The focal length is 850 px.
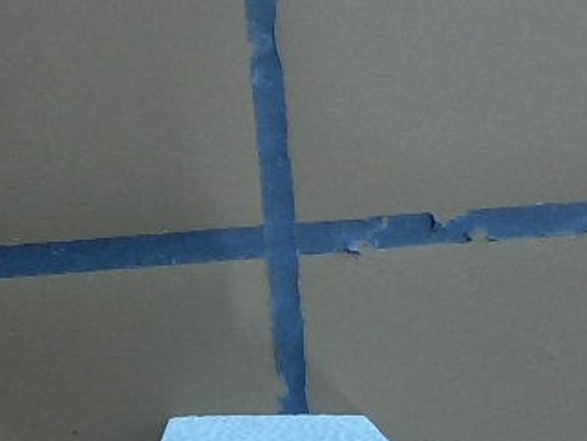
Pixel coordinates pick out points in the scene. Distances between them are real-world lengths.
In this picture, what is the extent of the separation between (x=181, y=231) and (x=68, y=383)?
0.057 metres

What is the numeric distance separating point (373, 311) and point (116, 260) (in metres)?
0.080

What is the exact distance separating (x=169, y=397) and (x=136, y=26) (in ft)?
0.372

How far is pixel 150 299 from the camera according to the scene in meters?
0.255

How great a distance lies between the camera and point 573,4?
271 millimetres

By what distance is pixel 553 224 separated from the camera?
10.51 inches

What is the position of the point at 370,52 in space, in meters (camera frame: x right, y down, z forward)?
(0.023, -0.052, 0.265)

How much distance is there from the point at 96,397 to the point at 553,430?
139 mm

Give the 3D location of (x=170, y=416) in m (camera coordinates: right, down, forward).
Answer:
(-0.037, 0.059, 0.253)

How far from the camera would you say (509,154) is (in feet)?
0.875

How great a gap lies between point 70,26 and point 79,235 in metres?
0.064

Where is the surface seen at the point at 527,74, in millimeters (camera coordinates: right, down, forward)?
(72, -45, 269)

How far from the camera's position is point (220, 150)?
0.849ft

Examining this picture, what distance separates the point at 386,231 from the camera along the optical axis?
0.262 m

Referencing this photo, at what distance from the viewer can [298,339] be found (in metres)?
0.258

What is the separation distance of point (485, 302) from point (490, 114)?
0.058 m

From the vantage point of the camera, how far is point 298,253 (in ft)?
0.851

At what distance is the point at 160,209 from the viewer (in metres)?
0.256
